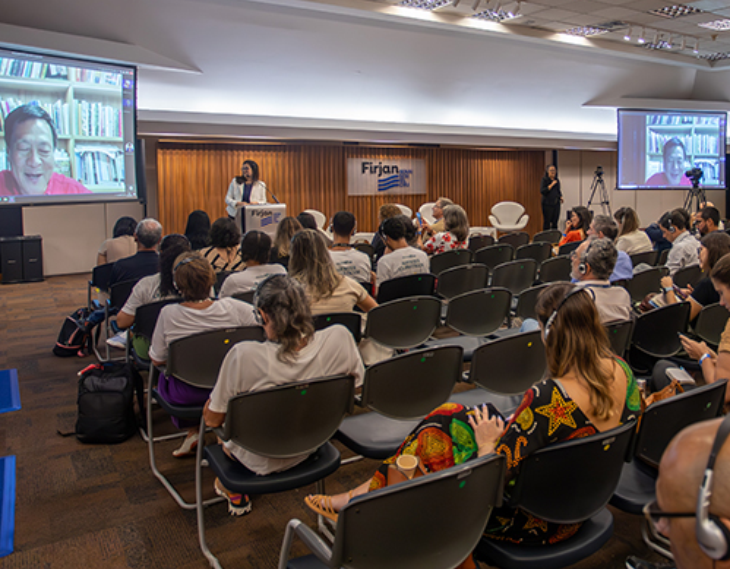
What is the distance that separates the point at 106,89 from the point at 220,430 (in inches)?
240

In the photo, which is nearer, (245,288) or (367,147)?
(245,288)

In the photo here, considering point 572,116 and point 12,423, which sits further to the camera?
point 572,116

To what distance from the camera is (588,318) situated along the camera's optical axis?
2125 millimetres

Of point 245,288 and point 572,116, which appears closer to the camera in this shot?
point 245,288

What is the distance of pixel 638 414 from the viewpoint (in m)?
2.23

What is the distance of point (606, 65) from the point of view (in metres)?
13.4

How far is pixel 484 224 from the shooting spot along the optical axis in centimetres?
1719

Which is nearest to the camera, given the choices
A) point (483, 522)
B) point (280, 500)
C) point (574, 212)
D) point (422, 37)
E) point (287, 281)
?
point (483, 522)

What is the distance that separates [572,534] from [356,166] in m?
13.4

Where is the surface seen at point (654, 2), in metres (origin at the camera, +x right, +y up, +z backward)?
(4.50, 4.38, -9.62)

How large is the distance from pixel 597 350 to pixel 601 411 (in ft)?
0.68

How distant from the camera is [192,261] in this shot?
3540 mm

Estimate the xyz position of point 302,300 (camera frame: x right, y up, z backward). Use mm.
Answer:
(-275, -71, -2734)

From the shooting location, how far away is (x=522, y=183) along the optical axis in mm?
17511

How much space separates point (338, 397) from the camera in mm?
2684

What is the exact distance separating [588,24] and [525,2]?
2006 mm

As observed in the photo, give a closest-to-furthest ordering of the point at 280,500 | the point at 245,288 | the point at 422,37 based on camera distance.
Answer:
the point at 280,500 < the point at 245,288 < the point at 422,37

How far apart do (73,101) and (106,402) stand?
4.24 m

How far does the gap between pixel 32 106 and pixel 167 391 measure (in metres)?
4.57

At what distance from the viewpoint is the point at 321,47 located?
10487mm

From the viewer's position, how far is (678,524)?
0.93m

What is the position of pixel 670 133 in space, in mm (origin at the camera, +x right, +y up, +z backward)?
(7057, 3475, -14272)
